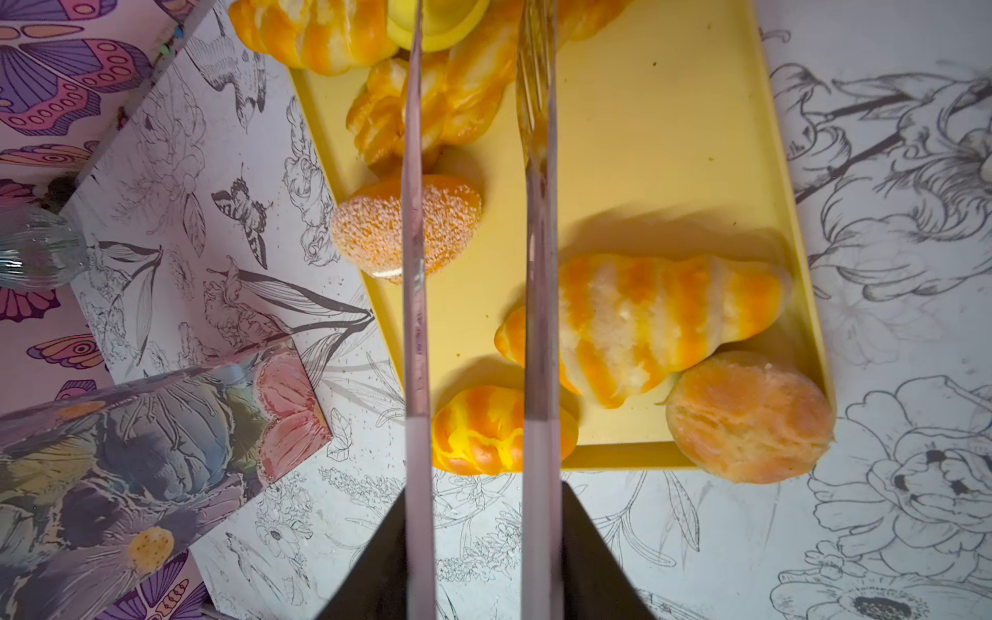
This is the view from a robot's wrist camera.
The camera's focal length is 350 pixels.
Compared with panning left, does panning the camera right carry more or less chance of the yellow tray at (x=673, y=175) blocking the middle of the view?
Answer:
More.
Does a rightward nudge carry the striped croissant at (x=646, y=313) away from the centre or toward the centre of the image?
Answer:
Away from the centre.
